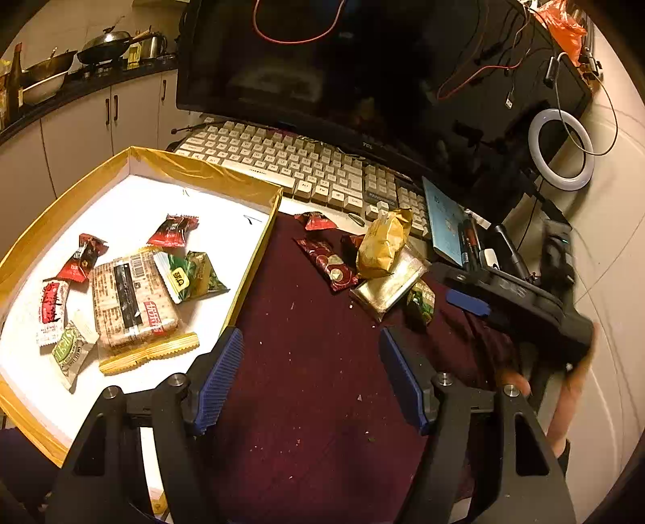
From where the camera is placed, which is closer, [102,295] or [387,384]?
[102,295]

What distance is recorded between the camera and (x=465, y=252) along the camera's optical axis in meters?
0.349

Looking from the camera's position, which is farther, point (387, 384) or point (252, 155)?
point (252, 155)

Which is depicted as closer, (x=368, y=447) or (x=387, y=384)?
(x=368, y=447)

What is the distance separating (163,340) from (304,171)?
0.284m

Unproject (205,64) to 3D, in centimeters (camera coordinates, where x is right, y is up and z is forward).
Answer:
(-17.4, 32.8, 28.0)

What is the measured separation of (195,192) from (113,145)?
102.5 cm

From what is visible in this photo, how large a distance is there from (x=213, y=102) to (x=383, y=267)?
387mm

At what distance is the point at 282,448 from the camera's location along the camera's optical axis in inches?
5.41

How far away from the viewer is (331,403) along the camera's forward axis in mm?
172

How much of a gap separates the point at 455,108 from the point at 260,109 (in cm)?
32.6

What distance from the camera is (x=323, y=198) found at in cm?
32.7

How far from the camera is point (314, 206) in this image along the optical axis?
1.087ft

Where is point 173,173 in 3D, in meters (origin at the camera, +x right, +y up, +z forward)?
(-0.178, 0.116, 0.267)

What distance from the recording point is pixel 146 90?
2.630 ft

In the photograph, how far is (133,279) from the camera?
15.8cm

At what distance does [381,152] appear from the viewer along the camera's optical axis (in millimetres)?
396

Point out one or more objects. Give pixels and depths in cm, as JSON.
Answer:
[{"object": "small green packet", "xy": [421, 300], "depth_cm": 24.2}, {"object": "yellow bag", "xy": [383, 244], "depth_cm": 22.6}, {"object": "gold-rimmed box", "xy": [210, 175], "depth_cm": 27.1}, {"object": "keyboard", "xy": [298, 169], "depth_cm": 34.0}, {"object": "red wrapper", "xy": [327, 264], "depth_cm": 25.8}, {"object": "long cracker pack", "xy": [129, 298], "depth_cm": 14.8}]
